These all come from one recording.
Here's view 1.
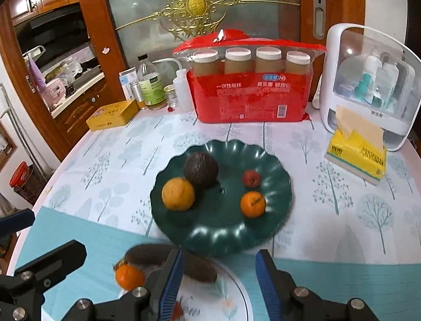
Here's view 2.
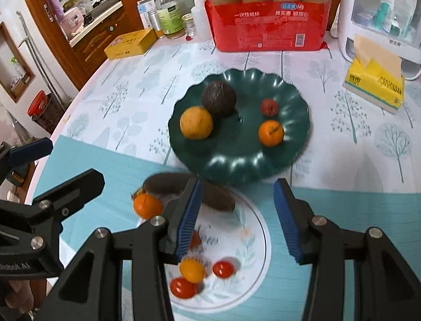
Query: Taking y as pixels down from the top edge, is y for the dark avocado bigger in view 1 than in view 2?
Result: yes
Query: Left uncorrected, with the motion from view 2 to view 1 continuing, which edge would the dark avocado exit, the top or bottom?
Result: bottom
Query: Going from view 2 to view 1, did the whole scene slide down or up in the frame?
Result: down
